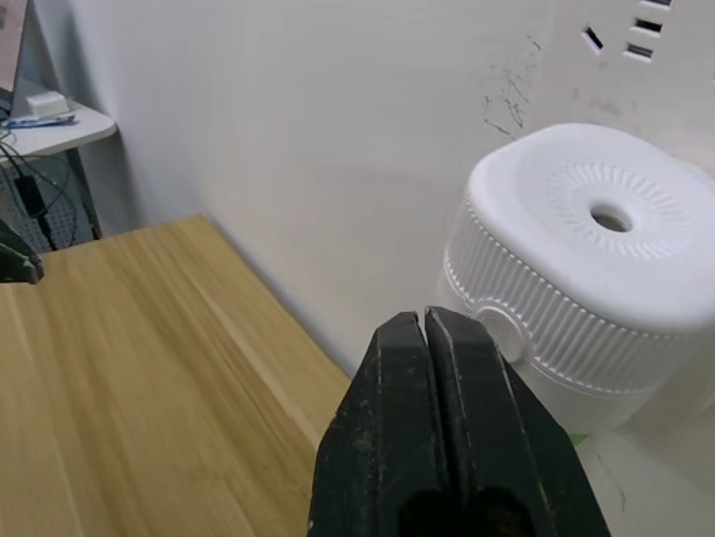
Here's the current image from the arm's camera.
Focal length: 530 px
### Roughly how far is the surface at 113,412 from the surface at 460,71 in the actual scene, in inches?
12.8 inches

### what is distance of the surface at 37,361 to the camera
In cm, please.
42.3 centimeters

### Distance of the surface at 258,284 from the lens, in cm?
51.9 centimeters

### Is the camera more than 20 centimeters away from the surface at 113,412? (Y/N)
Y

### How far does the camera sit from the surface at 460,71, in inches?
9.6 inches

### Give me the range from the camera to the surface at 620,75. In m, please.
0.147 meters

